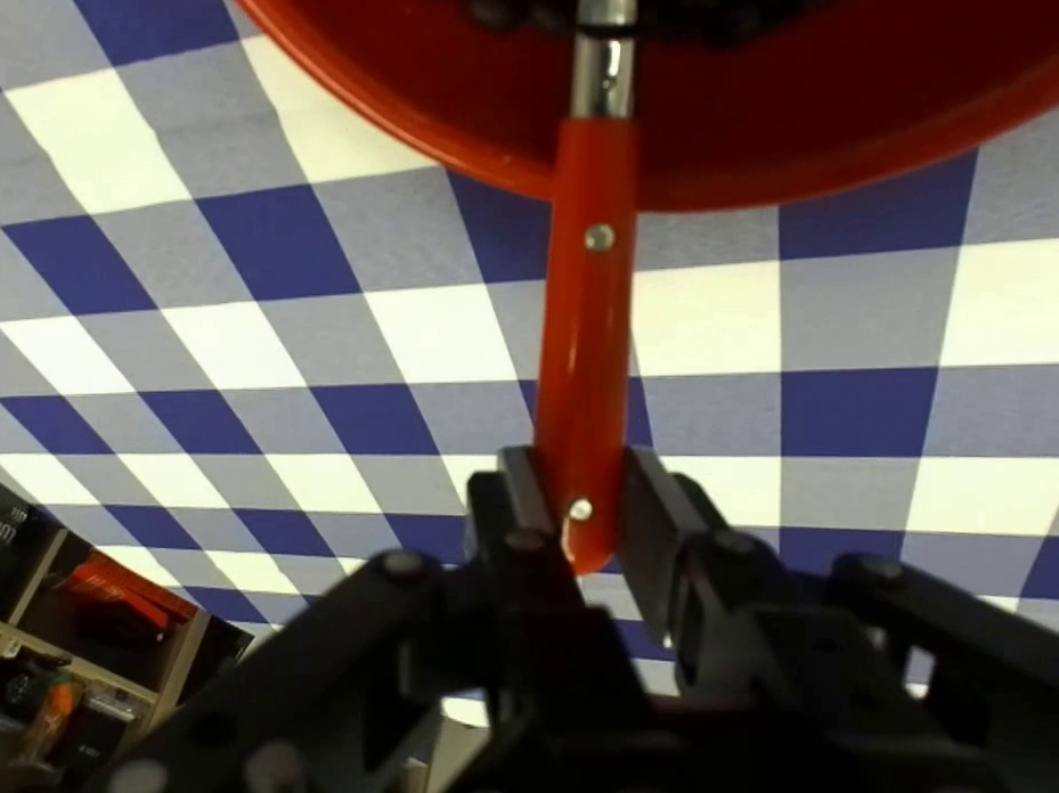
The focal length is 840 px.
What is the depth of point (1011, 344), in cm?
22.7
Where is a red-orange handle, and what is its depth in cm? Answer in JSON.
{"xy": [595, 186], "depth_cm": 14.6}
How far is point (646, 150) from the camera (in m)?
0.156
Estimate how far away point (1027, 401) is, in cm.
24.0
